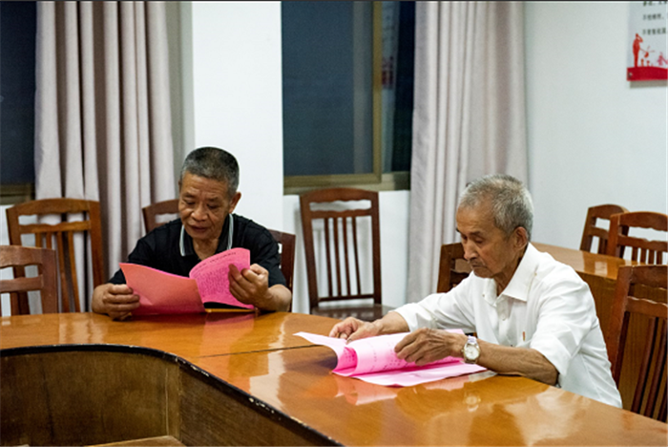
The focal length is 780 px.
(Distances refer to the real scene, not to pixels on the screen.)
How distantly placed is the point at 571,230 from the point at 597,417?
3137mm

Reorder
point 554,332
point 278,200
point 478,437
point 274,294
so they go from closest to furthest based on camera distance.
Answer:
1. point 478,437
2. point 554,332
3. point 274,294
4. point 278,200

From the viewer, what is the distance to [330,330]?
6.81 feet

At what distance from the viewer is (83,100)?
135 inches

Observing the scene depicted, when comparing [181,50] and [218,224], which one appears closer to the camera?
[218,224]

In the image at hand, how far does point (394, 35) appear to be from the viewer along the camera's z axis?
4465 mm

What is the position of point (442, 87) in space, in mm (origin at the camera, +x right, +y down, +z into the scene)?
(597, -749, 4289)

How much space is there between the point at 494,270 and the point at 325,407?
655 millimetres

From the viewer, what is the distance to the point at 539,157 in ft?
15.2

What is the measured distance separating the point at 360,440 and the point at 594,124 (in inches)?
133

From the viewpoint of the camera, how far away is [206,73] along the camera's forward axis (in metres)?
3.60

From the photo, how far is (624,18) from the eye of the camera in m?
4.04

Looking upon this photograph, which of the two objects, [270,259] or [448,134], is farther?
[448,134]

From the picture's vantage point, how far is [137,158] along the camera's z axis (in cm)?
353

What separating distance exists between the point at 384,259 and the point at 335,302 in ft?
1.21

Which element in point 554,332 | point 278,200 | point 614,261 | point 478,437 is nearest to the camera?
point 478,437

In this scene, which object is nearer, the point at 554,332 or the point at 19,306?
the point at 554,332

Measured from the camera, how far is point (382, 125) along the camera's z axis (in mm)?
4500

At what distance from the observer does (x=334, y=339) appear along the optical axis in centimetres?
176

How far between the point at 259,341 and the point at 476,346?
59 cm

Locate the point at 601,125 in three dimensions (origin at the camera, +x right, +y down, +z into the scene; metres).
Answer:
(1.44, -0.53, 4.20)

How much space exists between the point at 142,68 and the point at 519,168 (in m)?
2.27

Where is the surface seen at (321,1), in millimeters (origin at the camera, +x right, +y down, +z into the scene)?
(-71, -1217, 4270)
